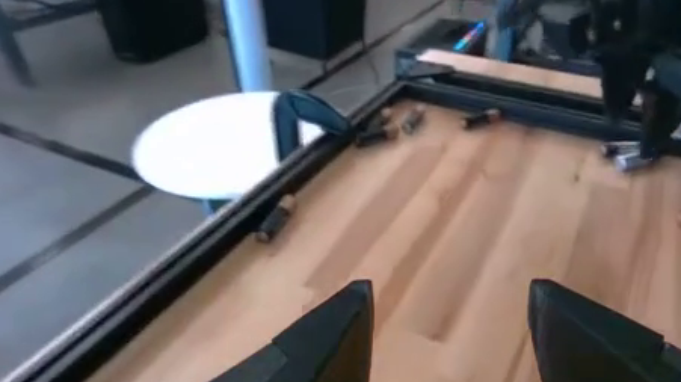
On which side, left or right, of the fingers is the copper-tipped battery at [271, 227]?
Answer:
Left.
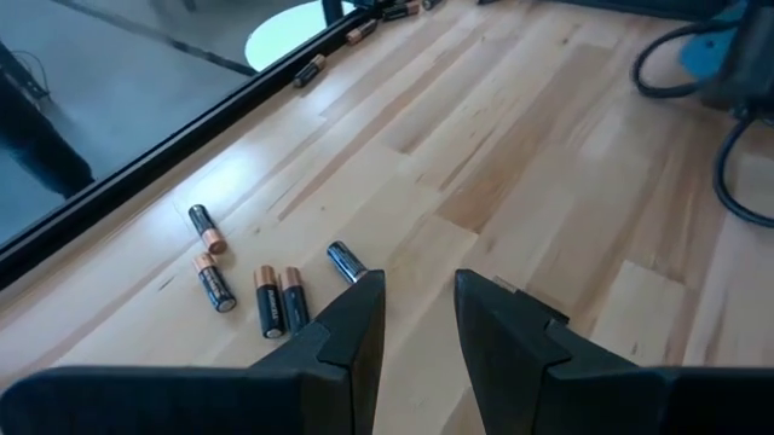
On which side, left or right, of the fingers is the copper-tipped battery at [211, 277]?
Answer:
Left.
